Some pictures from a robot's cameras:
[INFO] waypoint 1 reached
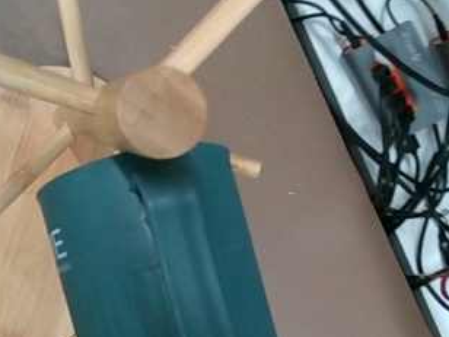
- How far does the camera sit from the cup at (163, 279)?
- Maybe 182 millimetres.
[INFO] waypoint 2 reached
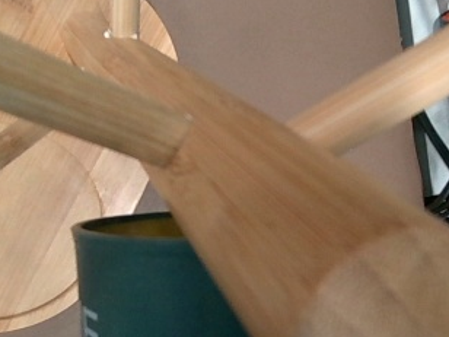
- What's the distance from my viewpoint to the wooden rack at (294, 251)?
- Close to 56 millimetres.
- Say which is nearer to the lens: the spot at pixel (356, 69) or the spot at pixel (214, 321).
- The spot at pixel (214, 321), I think.
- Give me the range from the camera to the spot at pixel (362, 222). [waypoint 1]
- Its depth is about 516 millimetres.
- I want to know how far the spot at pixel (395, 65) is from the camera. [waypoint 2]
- Around 83 millimetres.
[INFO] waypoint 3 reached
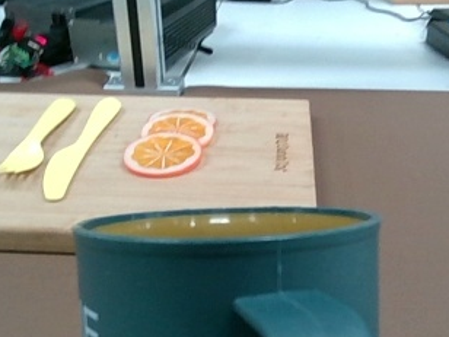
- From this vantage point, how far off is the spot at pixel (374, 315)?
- Looks like 112 millimetres.
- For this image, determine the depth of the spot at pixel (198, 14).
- About 826 millimetres.
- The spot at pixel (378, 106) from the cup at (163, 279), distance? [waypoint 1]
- About 366 millimetres, straight-line.
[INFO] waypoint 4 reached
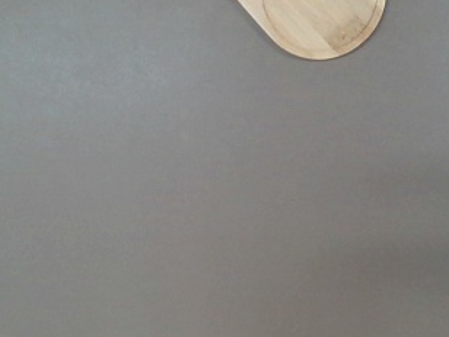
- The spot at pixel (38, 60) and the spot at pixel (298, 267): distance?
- About 362 millimetres apart.
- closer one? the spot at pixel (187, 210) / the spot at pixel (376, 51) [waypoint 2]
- The spot at pixel (187, 210).
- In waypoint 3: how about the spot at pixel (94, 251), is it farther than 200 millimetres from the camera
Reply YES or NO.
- NO
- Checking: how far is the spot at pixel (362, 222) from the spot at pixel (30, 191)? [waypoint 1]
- Roughly 288 millimetres in a straight line.
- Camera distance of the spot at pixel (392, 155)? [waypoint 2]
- I'd say 403 millimetres.
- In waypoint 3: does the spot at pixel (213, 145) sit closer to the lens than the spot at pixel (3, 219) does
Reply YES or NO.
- NO
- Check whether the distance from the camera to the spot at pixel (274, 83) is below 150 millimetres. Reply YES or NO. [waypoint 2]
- NO
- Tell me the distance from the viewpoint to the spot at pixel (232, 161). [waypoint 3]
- Maybe 418 millimetres.
